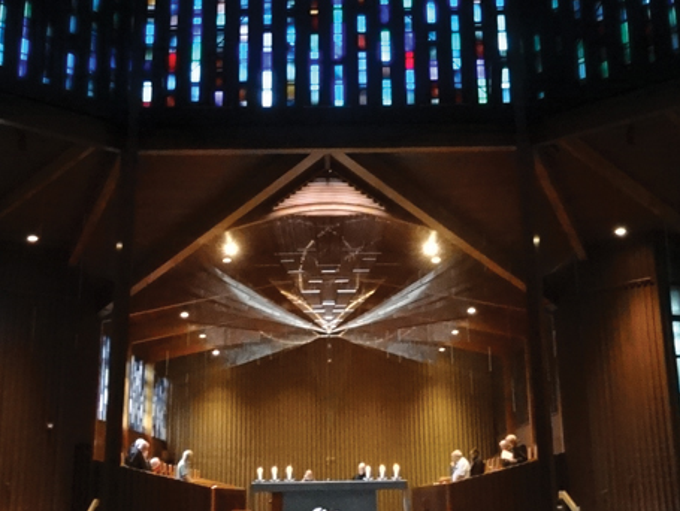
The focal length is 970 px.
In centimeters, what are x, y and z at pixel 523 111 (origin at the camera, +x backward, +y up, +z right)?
(-1127, 169, 215)

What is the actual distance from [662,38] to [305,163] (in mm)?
4284

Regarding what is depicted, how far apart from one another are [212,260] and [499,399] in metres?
8.65

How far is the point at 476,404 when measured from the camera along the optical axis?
2093 centimetres

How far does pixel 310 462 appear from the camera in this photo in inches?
835

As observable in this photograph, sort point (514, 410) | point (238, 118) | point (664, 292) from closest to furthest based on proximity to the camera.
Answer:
point (238, 118) < point (664, 292) < point (514, 410)

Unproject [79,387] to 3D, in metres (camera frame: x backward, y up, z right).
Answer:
(-14.29, -1.90, -3.77)

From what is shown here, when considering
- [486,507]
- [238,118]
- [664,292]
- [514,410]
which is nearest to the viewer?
[238,118]

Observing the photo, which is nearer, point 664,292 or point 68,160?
point 68,160

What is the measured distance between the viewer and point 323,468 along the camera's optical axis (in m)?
21.2

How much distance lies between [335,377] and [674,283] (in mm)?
9611

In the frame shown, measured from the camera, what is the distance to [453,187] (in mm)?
12632

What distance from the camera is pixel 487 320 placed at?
1730cm

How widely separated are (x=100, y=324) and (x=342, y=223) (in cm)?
424

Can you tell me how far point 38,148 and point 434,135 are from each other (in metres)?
4.63

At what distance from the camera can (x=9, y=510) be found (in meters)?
12.9

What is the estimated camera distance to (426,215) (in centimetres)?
1252

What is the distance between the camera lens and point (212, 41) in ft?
38.3

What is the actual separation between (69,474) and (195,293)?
322 cm

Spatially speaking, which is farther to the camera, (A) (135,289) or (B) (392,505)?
(B) (392,505)

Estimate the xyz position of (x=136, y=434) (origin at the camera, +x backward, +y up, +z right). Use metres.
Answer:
(-18.07, -3.24, -3.71)

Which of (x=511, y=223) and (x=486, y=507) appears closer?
(x=511, y=223)

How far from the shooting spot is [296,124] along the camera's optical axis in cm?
1127
